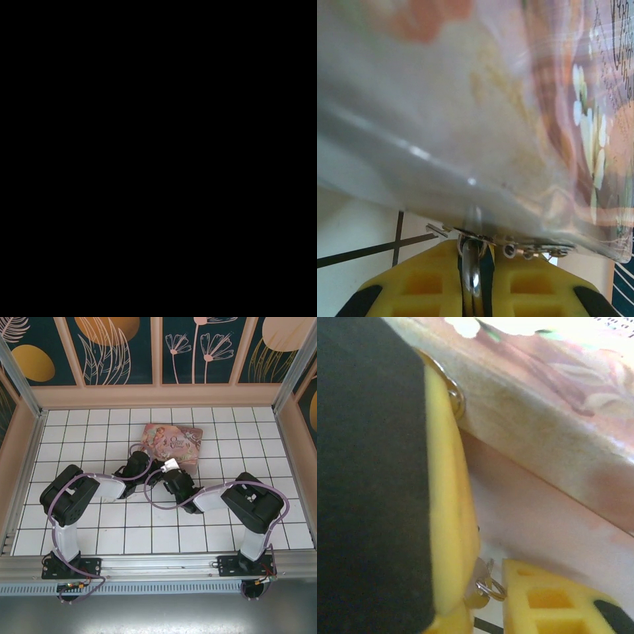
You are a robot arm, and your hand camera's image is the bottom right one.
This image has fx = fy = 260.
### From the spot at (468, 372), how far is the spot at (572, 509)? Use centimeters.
Roughly 3.8 cm

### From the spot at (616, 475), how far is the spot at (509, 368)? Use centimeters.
Roughly 2.8 cm

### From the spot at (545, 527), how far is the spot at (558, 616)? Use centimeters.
Roughly 2.1 cm

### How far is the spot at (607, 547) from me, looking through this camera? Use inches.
Roughly 2.5 in

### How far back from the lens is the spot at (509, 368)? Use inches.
Roughly 1.9 in

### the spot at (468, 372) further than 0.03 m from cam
Yes

